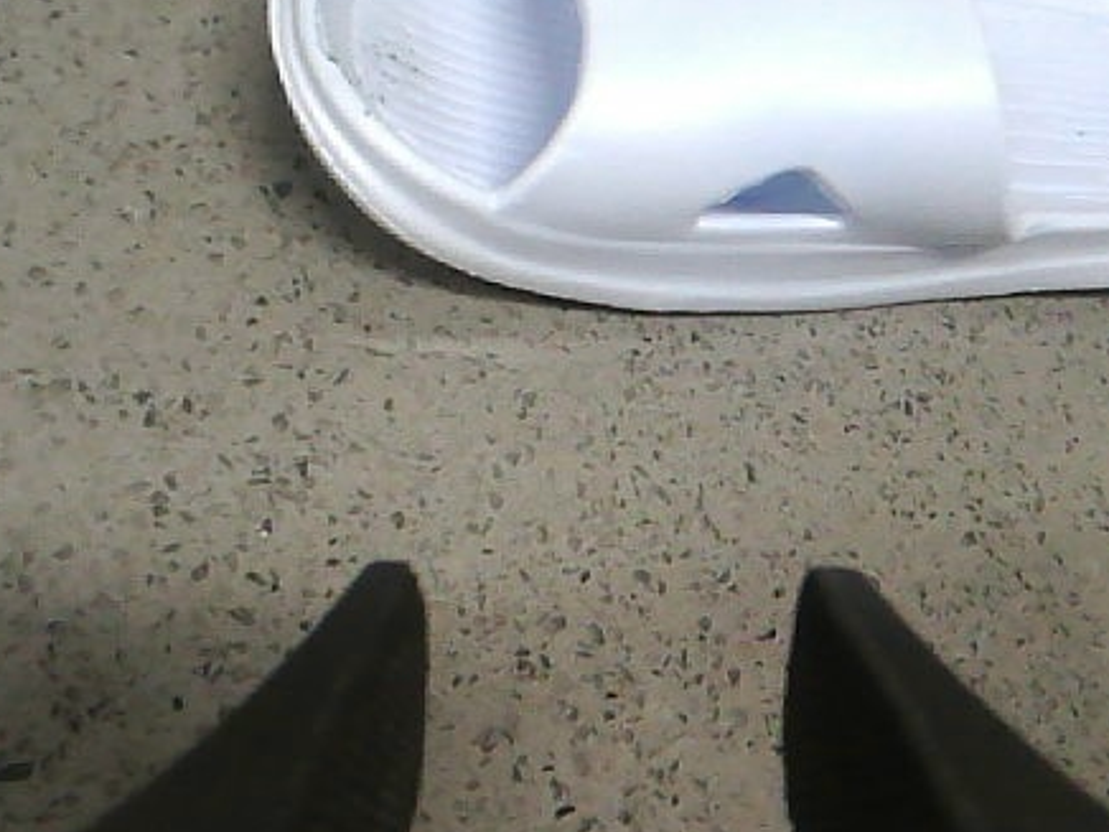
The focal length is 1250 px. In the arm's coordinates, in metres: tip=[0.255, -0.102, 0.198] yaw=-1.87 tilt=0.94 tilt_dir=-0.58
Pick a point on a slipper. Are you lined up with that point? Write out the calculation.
Slipper: pixel (654, 82)
Spot straight below the gripper: (386, 794)
Gap right in the image ~ 0.023 m
Gap up in the image ~ 0.109 m
Image right, in the arm's axes = (cos(yaw), sin(yaw)) = (cos(-1.87), sin(-1.87)) = (-0.295, -0.956)
Image up, in the arm's axes = (-sin(yaw), cos(yaw)) = (0.956, -0.295)
Move = gap right * image right + gap up * image up = 0.023 * (-0.295, -0.956) + 0.109 * (0.956, -0.295) = (0.097, -0.054) m
New position = tip + move = (0.255, -0.102) + (0.097, -0.054) = (0.352, -0.156) m
Distance to move = sqrt(0.097**2 + (-0.054)**2) = 0.111 m
Lined up (within 0.02 m)? 0.111 >= 0.02, so no
